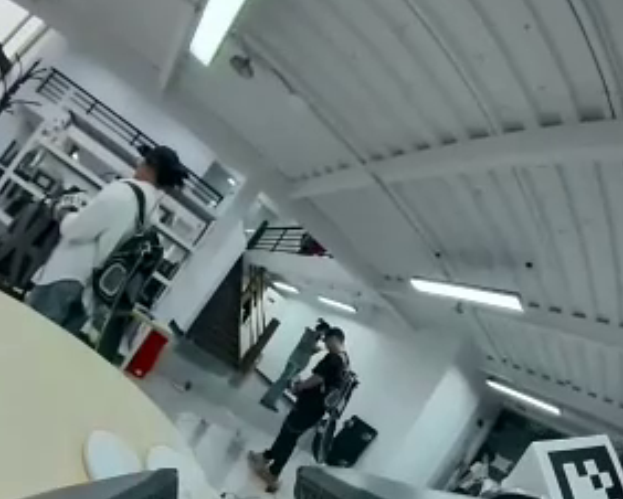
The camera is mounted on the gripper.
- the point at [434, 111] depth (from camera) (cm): 228.5
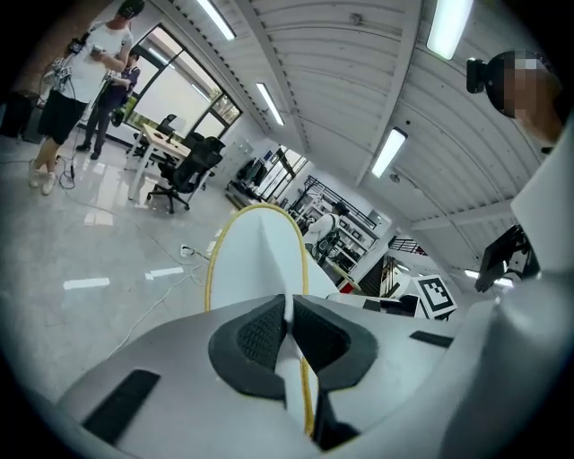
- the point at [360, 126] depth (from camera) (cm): 190.8
